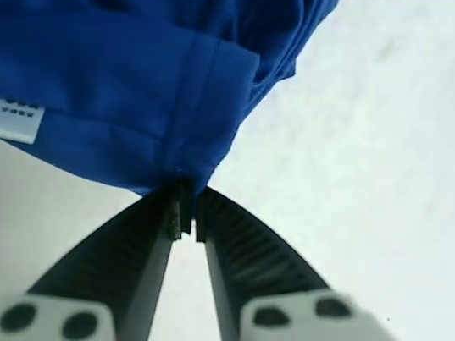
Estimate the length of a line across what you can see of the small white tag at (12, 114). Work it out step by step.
Physical size ~ 1.4 cm
Opposite edges: (7, 138), (16, 101)
Size in the image = sqrt((16 - 7)**2 + (138 - 101)**2) = 38 px
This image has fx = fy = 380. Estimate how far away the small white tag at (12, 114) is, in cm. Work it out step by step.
Depth = focal length * physical size / size in the image = 380 * 1.4 / 38 = 14.0 cm
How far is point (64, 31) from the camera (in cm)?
13.2
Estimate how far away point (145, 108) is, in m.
0.14
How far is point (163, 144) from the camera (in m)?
0.14
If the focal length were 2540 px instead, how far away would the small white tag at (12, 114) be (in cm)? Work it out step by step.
Depth = focal length * physical size / size in the image = 2540 * 1.4 / 38 = 93.6 cm
